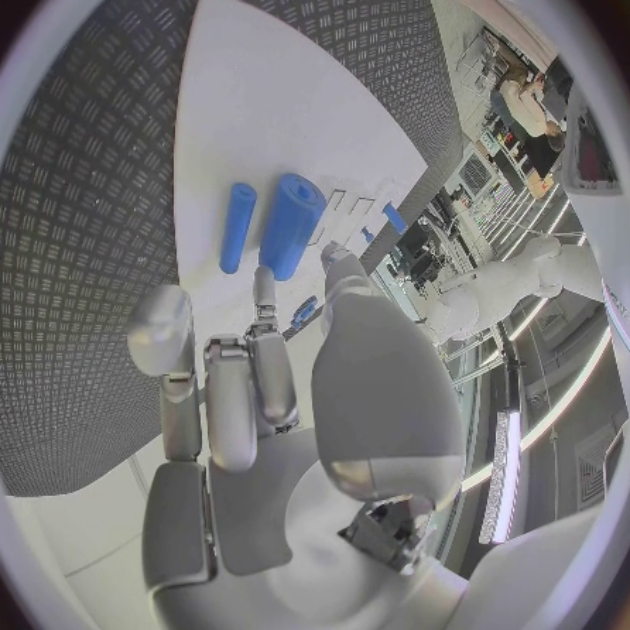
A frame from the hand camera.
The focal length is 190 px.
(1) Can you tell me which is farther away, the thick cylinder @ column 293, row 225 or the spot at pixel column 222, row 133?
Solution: The thick cylinder @ column 293, row 225.
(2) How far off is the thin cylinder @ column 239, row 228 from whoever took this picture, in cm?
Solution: Roughly 10 cm.
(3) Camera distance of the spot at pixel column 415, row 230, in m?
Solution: Roughly 1.56 m.
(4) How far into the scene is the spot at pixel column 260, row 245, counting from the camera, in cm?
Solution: Roughly 13 cm.
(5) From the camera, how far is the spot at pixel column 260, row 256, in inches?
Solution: Roughly 5 in.
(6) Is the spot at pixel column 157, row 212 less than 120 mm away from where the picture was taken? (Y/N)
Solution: Y.
